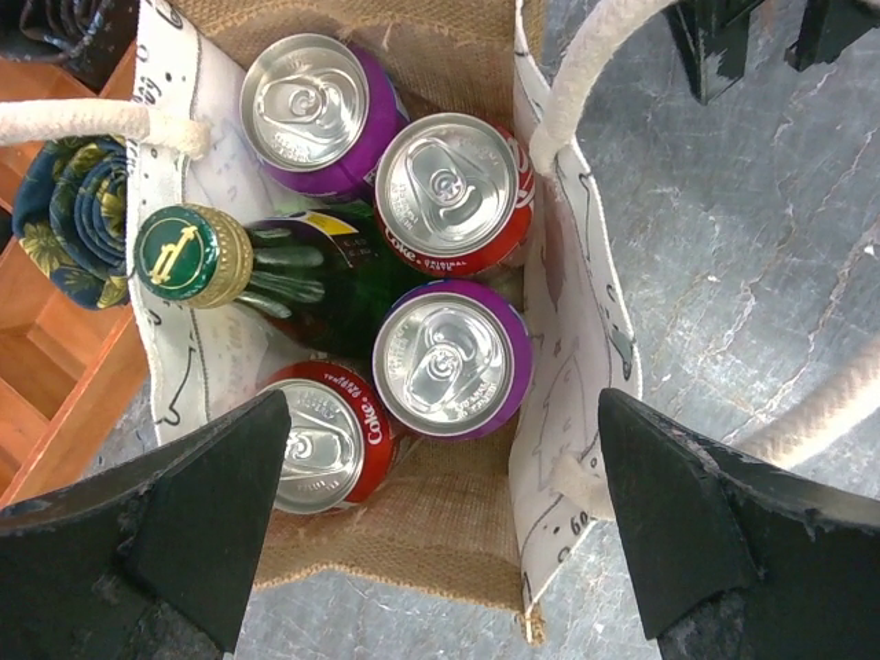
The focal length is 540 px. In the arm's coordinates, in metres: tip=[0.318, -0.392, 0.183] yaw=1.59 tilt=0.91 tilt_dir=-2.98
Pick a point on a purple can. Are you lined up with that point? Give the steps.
Purple can: pixel (454, 347)
Where the gripper would land if lowered vertically: (465, 382)
Gap right in the picture ~ -0.004 m
Gap up in the picture ~ 0.013 m
Picture right, in the arm's axes = (cos(yaw), sin(yaw)) = (cos(1.59), sin(1.59)) = (-0.019, 1.000)
Picture up, in the arm's axes = (-sin(yaw), cos(yaw)) = (-1.000, -0.019)
Move = gap right * picture right + gap up * picture up = -0.004 * (-0.019, 1.000) + 0.013 * (-1.000, -0.019) = (-0.013, -0.004) m
New position = tip + move = (0.318, -0.392) + (-0.013, -0.004) = (0.305, -0.396) m
Distance to move = sqrt((-0.013)**2 + (-0.004)**2) = 0.014 m
Lined up (within 0.02 m)? 0.014 < 0.02, so yes
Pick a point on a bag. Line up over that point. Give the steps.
Bag: pixel (477, 521)
Where the gripper would land if lowered vertically: (465, 382)
Gap right in the picture ~ 0.001 m
Gap up in the picture ~ -0.060 m
Picture right, in the arm's axes = (cos(yaw), sin(yaw)) = (cos(1.59), sin(1.59)) = (-0.019, 1.000)
Picture up, in the arm's axes = (-sin(yaw), cos(yaw)) = (-1.000, -0.019)
Move = gap right * picture right + gap up * picture up = 0.001 * (-0.019, 1.000) + (-0.060) * (-1.000, -0.019) = (0.060, 0.002) m
New position = tip + move = (0.318, -0.392) + (0.060, 0.002) = (0.378, -0.390) m
Distance to move = sqrt(0.060**2 + 0.002**2) = 0.060 m
Lined up before moving (within 0.02 m)? 0.060 >= 0.02, so no
